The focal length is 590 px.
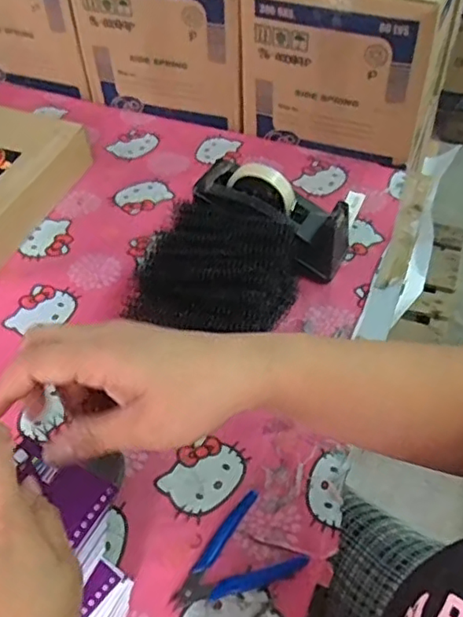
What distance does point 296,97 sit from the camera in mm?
897

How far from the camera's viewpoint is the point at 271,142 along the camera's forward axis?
0.969 meters

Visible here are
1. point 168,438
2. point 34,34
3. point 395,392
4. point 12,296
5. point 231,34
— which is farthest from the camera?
point 34,34

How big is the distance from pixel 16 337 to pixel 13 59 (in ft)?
1.924

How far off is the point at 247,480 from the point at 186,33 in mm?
664

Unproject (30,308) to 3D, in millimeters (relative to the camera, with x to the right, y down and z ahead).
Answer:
(-248, 0, 754)

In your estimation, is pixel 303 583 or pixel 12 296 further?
pixel 12 296

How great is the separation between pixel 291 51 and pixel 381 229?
28.9 centimetres

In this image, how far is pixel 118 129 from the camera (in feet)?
3.373

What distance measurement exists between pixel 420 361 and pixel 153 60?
75.9cm

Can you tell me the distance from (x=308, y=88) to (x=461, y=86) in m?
1.286

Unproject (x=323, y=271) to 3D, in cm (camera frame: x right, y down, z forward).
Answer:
(11.8, -4.7, 75.0)

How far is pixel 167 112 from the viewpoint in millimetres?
1007

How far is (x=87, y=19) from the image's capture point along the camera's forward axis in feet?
3.079

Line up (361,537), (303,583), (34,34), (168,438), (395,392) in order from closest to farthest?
(168,438)
(395,392)
(303,583)
(361,537)
(34,34)

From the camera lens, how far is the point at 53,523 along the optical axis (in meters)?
0.306

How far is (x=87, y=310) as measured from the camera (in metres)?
0.764

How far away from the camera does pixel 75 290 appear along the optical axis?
0.772 m

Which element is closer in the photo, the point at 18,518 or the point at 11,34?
the point at 18,518

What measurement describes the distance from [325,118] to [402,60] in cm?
15.1

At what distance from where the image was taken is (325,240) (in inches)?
28.67

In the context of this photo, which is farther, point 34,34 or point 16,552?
point 34,34

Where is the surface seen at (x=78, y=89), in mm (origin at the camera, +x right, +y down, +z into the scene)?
(-269, -386, 1059)
